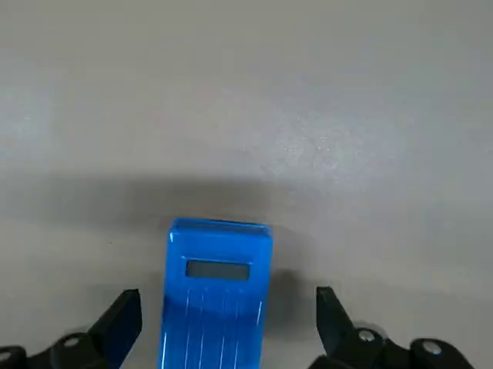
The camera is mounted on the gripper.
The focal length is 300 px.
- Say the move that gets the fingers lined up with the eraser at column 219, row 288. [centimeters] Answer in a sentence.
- Adjust 0.5 centimetres left and 0.6 centimetres up.
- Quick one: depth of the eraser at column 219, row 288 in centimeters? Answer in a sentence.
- Its depth is about 14.4 centimetres.
